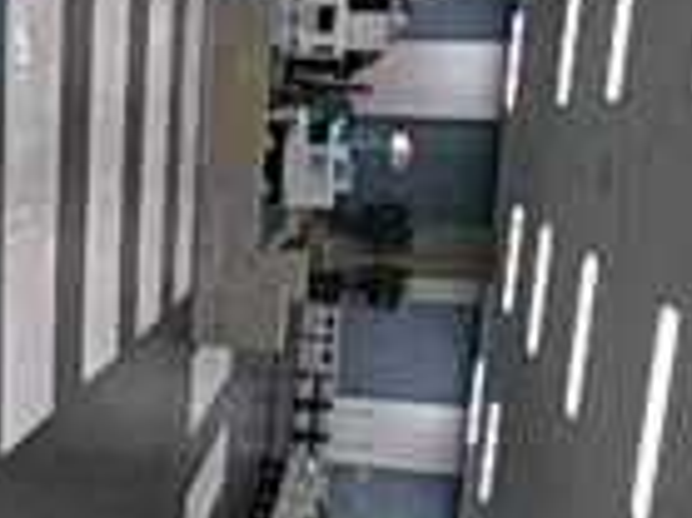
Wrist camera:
Find which of the spot at pixel (x=689, y=490) and the spot at pixel (x=370, y=465) lies farther from the camera.
spot at pixel (x=370, y=465)
Is it more than 2000 cm from the camera to the spot at pixel (x=629, y=47)?
no
Can you tell me which is farther away, the spot at pixel (x=375, y=341) or the spot at pixel (x=341, y=117)?
spot at pixel (x=375, y=341)
Now determine: the spot at pixel (x=470, y=2) or the spot at pixel (x=42, y=156), which is farther from the camera?
spot at pixel (x=470, y=2)
What's the distance between the spot at pixel (x=341, y=117) and the spot at pixel (x=370, y=465)? [cm] Just the number.
621
